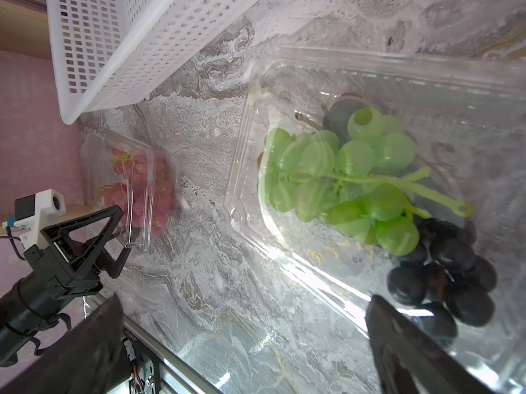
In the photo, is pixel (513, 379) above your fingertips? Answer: no
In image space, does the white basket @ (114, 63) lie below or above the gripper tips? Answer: above
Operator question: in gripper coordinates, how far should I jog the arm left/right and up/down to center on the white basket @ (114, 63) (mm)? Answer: left by 115 mm and up by 69 mm
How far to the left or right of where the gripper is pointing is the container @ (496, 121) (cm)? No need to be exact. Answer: right by 14 cm
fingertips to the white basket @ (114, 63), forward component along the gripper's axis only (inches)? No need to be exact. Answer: 7 in
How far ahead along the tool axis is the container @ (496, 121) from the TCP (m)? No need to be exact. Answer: 0.07 m
